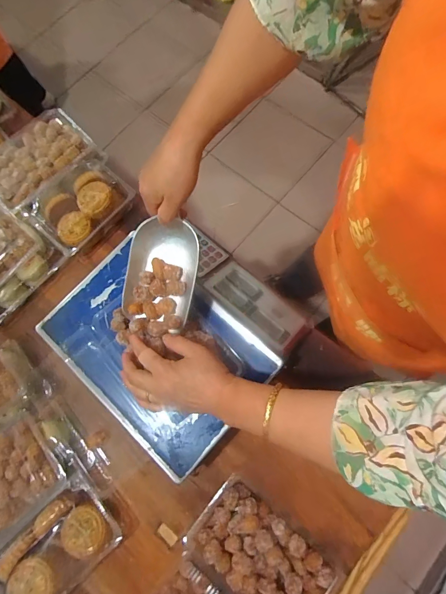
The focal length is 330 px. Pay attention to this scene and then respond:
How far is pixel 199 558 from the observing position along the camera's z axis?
503mm

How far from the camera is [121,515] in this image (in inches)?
21.32

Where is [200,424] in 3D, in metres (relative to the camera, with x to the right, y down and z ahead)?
(-0.033, 0.184, 0.475)

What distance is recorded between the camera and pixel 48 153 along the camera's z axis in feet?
2.062

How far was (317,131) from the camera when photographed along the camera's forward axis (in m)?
1.451

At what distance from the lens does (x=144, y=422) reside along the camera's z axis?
480mm

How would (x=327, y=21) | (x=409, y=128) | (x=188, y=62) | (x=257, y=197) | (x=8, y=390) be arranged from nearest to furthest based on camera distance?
(x=409, y=128) < (x=327, y=21) < (x=8, y=390) < (x=257, y=197) < (x=188, y=62)

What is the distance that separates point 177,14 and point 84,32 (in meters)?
0.460

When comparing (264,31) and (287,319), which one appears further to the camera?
(287,319)

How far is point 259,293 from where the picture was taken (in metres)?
0.576

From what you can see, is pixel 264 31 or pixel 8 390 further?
pixel 8 390

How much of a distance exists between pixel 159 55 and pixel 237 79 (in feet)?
5.215

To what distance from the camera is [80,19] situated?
1.611 m

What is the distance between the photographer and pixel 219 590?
0.481 m

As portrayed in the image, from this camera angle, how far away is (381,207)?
22.5 cm

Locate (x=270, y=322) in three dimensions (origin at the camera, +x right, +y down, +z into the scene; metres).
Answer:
(0.079, 0.042, 0.547)

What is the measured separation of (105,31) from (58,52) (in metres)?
0.262

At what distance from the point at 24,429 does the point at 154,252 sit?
337 millimetres

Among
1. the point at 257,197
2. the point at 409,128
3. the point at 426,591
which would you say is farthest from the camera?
the point at 257,197

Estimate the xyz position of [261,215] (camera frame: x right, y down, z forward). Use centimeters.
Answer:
(16.4, -34.3, 139.5)

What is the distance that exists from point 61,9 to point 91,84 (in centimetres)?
45.2

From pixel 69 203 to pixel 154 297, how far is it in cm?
32.7

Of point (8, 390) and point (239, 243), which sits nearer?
point (8, 390)
